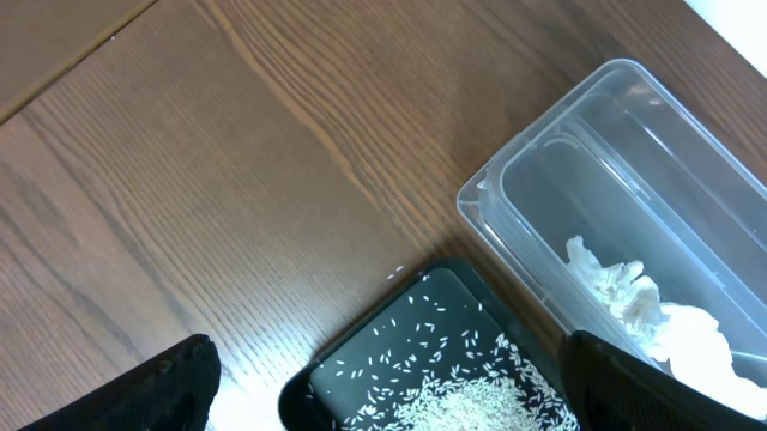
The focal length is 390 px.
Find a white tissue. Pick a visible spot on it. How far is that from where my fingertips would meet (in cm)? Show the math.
Where the fingertips would meet: at (382, 354), depth: about 9.5 cm
White tissue: at (672, 329), depth: about 29.7 cm
Ahead = object depth - fingertip depth = 29.7 - 9.5 = 20.2 cm
Right of the fingertips: about 22.3 cm
Down from the fingertips: about 5.4 cm
Distance = sqrt(ahead^2 + right^2 + down^2) = sqrt(20.2^2 + 22.3^2 + 5.4^2) = 30.6 cm
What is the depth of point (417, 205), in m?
0.355
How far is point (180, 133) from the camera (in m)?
0.365
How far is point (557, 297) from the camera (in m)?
0.335
